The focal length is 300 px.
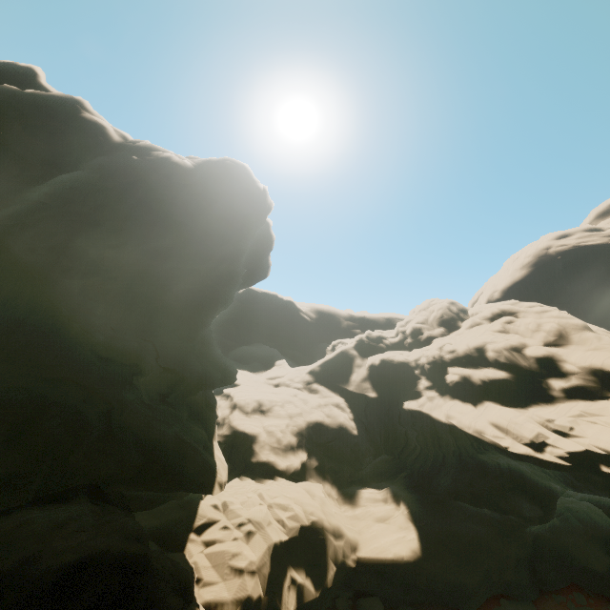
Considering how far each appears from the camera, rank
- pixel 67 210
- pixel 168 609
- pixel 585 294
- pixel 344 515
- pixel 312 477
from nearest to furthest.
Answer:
pixel 168 609 < pixel 67 210 < pixel 344 515 < pixel 312 477 < pixel 585 294

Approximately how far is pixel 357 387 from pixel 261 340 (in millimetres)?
26684

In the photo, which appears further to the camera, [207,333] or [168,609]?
[207,333]

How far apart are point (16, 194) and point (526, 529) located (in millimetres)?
44922

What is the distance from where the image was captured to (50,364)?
1300 cm

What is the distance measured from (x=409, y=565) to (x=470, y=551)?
19.2 feet

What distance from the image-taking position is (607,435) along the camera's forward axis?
1764 centimetres

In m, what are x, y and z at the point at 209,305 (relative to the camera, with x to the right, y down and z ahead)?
(-6.59, 0.03, 20.97)

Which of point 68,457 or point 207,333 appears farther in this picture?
point 207,333

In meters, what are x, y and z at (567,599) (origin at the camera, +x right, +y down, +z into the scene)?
(21.16, 23.77, 24.58)

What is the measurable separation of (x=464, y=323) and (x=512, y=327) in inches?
268

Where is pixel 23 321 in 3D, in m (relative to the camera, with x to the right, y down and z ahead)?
(-12.38, 0.73, 13.41)

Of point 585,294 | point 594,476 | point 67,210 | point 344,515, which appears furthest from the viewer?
point 585,294

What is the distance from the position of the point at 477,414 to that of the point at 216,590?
68.7 ft

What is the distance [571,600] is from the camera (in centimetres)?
2458

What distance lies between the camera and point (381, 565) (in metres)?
20.8

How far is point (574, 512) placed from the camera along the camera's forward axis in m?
29.6

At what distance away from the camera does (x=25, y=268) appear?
46.6ft

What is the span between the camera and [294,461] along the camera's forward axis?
2577 centimetres

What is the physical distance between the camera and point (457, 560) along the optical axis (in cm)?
2244

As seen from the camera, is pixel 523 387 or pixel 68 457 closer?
pixel 68 457

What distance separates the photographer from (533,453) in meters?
18.8

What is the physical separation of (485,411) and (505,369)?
4.70 metres
